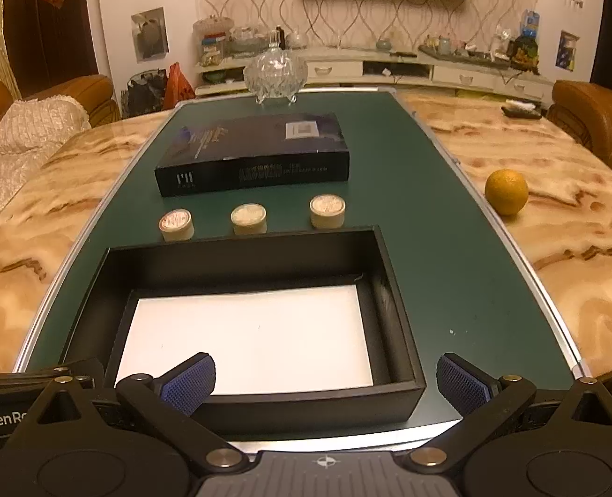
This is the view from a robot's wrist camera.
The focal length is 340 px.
Using depth, how far is the green mat at (447, 278) from the marble-look tabletop at (587, 232)?
(A) 31 cm
(B) 22 cm
Answer: A
I want to know how far the spot at pixel (94, 52) is from the camera.
(A) 189 cm
(B) 97 cm
(C) 50 cm
Answer: A
Which one is farther, camera-wise: the spot at pixel (446, 122) or the marble-look tabletop at (587, 232)?
(A) the spot at pixel (446, 122)
(B) the marble-look tabletop at (587, 232)
Answer: A
